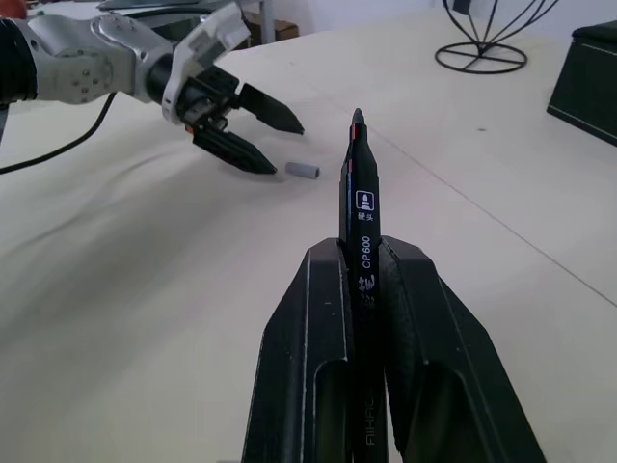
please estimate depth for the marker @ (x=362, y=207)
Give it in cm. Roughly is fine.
About 10 cm.
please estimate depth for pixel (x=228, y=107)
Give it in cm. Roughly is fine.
About 35 cm.
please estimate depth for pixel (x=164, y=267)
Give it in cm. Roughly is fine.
About 28 cm.
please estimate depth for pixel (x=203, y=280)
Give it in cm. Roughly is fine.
About 27 cm.
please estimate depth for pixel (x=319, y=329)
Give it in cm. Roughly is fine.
About 6 cm.
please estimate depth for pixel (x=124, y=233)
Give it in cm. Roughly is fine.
About 31 cm.
